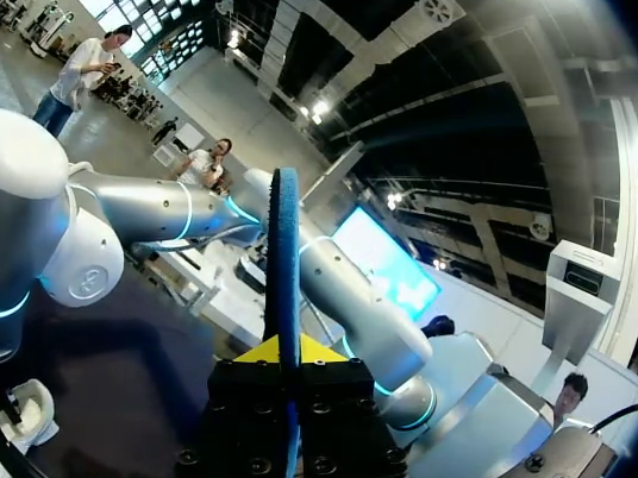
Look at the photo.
**Not the pixel distance, the real one: how far is pixel (305,77) from pixel (98,335)? Give it in m. Just the number.**
7.80

**Does the camera see pixel (98,335) at a greater distance than pixel (123,308)? Write 1 for yes and 0 for no.**
0

**What's the distance from my viewpoint to pixel (244,304)? Give it in m. Just the number.**
3.19

**Which of pixel (458,89) and pixel (305,77) is the camera farther from?**
pixel (305,77)

